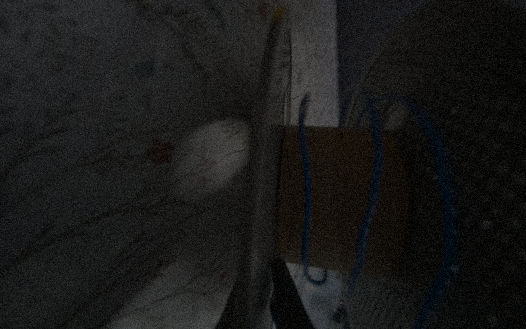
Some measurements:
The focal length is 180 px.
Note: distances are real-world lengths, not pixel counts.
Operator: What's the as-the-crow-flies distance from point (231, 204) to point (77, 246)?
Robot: around 9.1 cm
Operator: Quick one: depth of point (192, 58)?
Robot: around 11.1 cm
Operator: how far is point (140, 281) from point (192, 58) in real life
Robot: around 11.6 cm
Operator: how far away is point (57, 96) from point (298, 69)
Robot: around 25.4 cm
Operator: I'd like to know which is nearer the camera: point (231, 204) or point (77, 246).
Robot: point (77, 246)
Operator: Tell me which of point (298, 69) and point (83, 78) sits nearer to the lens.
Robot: point (83, 78)
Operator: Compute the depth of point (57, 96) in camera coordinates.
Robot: around 6.4 cm
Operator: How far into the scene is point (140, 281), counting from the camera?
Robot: around 9.0 cm
